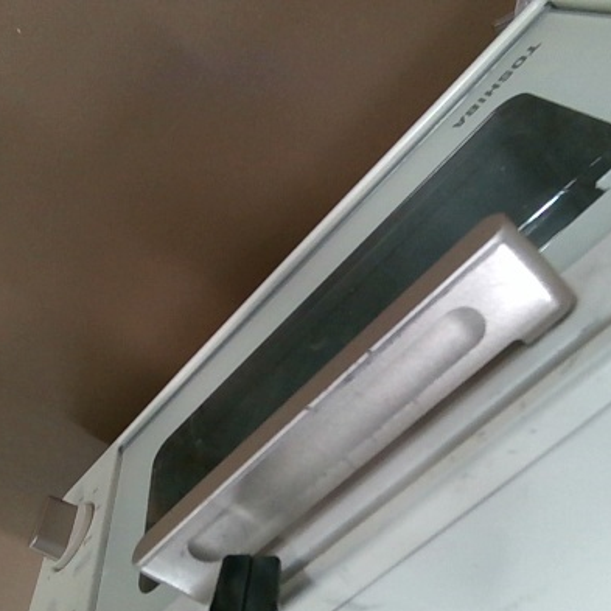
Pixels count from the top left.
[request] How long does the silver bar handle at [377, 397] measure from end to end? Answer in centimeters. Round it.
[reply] Roughly 13 cm
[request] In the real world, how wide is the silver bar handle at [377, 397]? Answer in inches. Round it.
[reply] Roughly 1 in
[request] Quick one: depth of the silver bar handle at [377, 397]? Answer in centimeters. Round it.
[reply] Roughly 14 cm
